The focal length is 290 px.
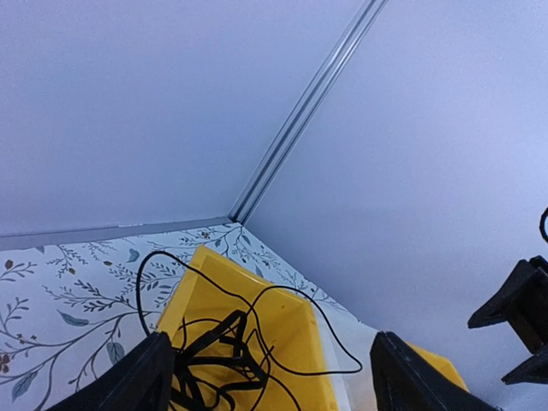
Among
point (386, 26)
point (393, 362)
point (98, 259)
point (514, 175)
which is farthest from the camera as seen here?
point (386, 26)

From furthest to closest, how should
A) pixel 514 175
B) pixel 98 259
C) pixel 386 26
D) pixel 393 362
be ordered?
pixel 386 26 > pixel 514 175 > pixel 98 259 > pixel 393 362

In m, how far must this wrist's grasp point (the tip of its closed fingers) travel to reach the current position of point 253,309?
0.154

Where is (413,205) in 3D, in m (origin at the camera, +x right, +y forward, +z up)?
(0.258, 0.486, -0.008)

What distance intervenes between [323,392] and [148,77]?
31.0 centimetres

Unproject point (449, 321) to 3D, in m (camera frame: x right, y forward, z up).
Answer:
(0.336, 0.447, -0.226)

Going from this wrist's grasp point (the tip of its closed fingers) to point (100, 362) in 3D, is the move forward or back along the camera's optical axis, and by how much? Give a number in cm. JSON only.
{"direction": "forward", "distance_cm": 7.2}

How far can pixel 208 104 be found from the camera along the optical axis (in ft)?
1.166

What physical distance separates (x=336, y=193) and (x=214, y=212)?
0.766 ft

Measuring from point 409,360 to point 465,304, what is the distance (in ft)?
1.673

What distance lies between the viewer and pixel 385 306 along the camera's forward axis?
49.9 centimetres

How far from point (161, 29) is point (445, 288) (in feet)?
1.895

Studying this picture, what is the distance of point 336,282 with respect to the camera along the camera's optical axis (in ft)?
1.775

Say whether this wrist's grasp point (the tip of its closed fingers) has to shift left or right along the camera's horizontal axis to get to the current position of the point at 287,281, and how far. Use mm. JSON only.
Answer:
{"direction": "right", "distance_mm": 25}

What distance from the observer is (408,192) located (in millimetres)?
491

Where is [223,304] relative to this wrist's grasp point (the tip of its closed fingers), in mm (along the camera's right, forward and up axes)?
(-42, 148, -38)

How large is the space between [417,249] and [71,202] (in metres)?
0.535

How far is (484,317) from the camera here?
184mm

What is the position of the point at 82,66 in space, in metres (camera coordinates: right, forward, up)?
(-0.159, 0.193, 0.114)

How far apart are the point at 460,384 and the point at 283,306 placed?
0.858 ft

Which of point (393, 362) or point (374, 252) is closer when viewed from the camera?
point (393, 362)

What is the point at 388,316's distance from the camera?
495mm

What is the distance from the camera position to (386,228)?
0.506 m

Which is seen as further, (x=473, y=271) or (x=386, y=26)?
(x=386, y=26)

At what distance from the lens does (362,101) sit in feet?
1.714

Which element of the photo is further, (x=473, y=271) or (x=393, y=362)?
(x=473, y=271)

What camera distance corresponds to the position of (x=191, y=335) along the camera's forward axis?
230 mm
